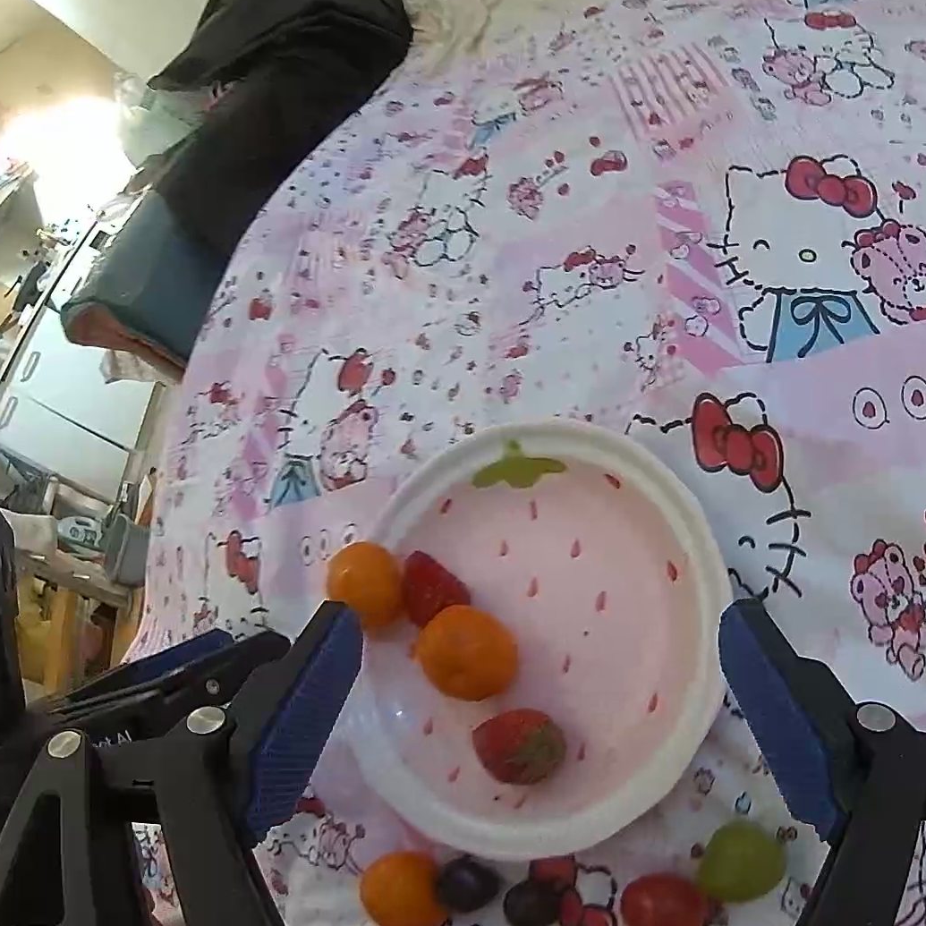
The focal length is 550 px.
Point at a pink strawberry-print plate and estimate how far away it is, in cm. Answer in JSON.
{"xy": [564, 527], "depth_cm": 26.2}
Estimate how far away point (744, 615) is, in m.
0.103
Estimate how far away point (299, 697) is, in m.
0.082
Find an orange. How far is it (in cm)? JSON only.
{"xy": [464, 651], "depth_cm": 22.2}
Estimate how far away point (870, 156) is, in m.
0.227
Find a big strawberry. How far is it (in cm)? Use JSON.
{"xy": [519, 744], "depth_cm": 19.8}
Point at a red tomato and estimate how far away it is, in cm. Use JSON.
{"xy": [663, 906], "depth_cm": 14.3}
